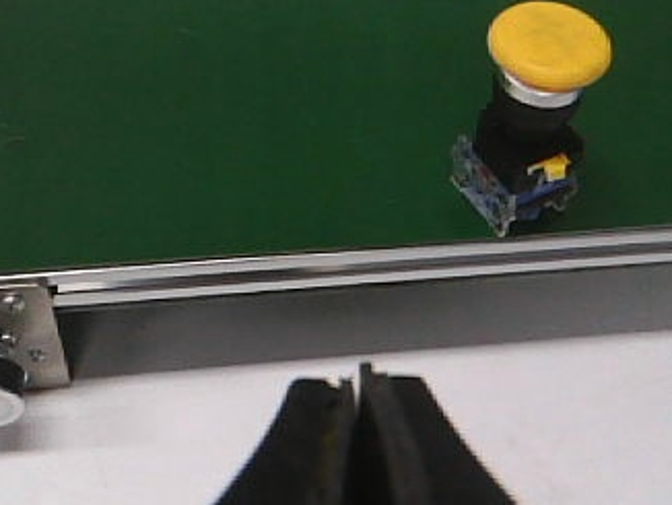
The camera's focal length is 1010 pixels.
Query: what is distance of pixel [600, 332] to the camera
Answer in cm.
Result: Depth: 41.6 cm.
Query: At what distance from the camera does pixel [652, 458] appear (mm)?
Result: It's 383 mm away.
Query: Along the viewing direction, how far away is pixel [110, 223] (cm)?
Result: The depth is 35.1 cm.
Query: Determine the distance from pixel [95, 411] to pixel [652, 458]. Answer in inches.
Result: My estimate is 8.3 in.
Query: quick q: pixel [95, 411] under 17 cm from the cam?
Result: no
